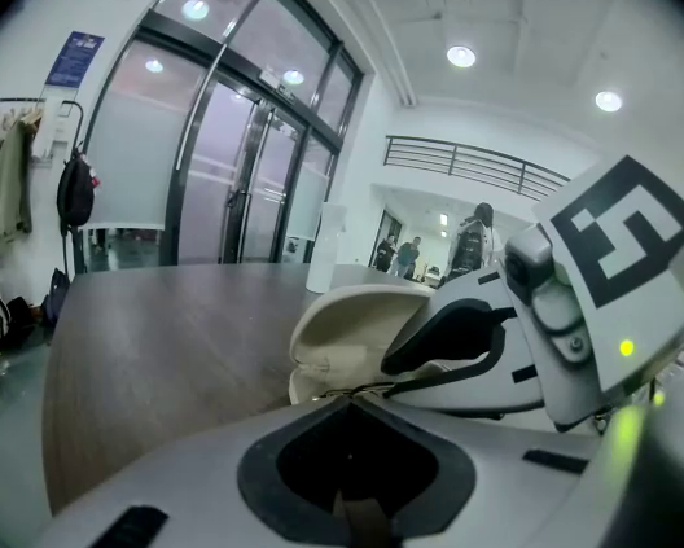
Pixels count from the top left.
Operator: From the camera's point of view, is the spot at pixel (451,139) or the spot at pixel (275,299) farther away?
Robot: the spot at pixel (451,139)
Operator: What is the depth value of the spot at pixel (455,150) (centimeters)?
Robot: 347 cm
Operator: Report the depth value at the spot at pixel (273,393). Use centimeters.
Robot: 14 cm
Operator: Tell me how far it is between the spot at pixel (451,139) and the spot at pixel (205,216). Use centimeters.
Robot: 472 cm
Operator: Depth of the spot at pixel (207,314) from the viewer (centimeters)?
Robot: 23 cm
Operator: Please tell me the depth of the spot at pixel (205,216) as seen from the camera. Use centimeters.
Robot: 201 cm
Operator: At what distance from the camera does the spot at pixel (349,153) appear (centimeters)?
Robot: 338 cm
